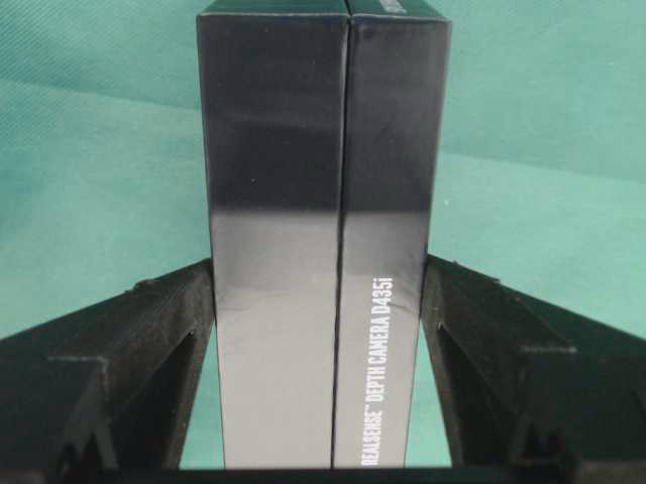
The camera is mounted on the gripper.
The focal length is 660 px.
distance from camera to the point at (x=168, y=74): 256 mm
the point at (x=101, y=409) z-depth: 93 mm
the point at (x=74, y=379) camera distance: 87 mm
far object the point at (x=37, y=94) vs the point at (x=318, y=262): The point at (x=37, y=94)
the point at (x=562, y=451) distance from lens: 81 mm
